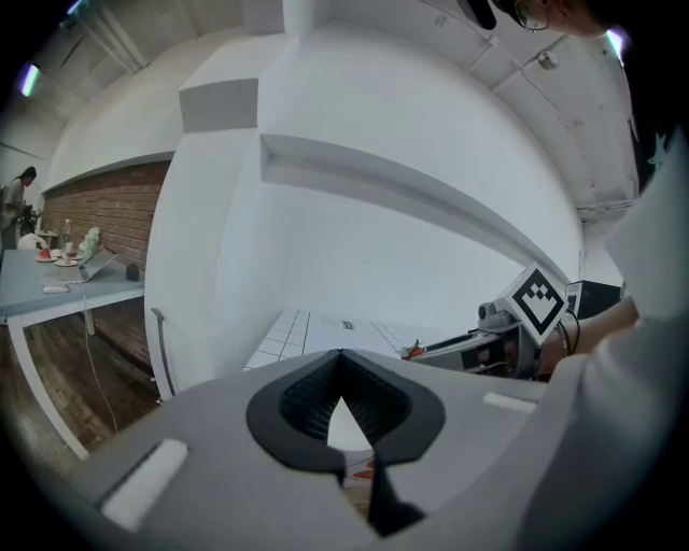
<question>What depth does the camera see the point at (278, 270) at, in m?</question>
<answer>0.72 meters</answer>
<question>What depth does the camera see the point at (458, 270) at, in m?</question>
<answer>0.87 meters</answer>
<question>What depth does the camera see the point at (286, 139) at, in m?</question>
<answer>0.55 meters</answer>
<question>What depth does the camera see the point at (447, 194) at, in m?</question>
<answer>0.73 meters</answer>
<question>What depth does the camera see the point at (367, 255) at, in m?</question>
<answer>0.77 meters</answer>
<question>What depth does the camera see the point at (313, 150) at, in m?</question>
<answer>0.61 meters</answer>
